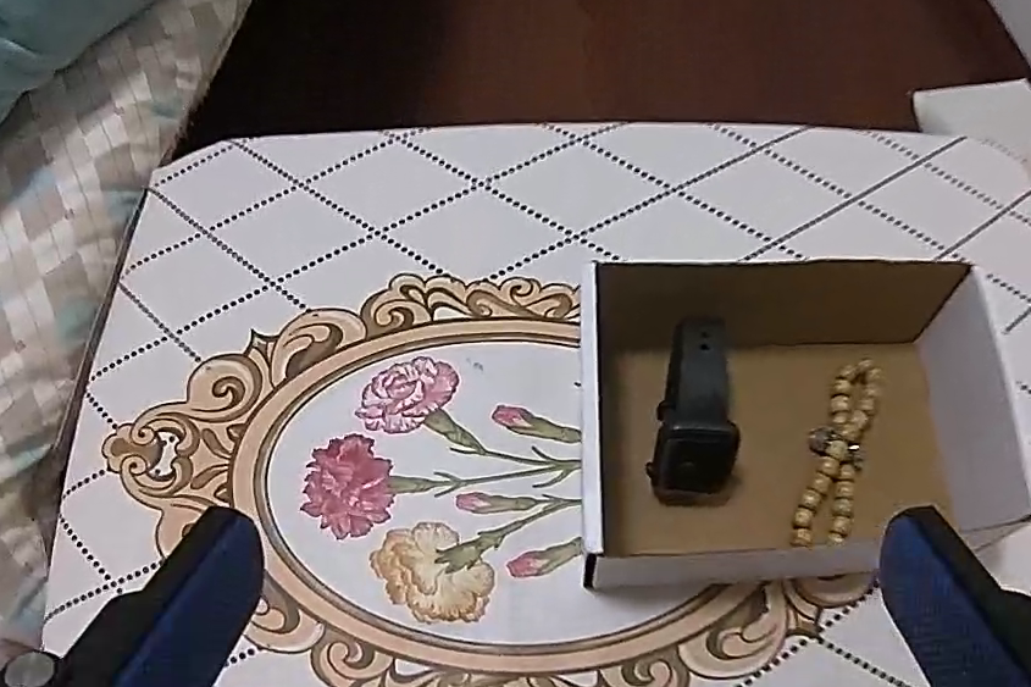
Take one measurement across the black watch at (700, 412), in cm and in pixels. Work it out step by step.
Physical span ≈ 7.7 cm
Opposite edges: (685, 500), (718, 319)
Span in pixels = sqrt((718 - 685)^2 + (500 - 319)^2) = 184 px
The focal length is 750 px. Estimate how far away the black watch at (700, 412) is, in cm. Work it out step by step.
Depth = focal length * physical span / span in pixels = 750 * 7.7 / 184 = 31.4 cm
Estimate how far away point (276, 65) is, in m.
1.12
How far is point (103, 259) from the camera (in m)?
0.40
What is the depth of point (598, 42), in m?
1.14
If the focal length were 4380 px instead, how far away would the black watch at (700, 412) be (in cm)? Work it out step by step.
Depth = focal length * physical span / span in pixels = 4380 * 7.7 / 184 = 183.3 cm
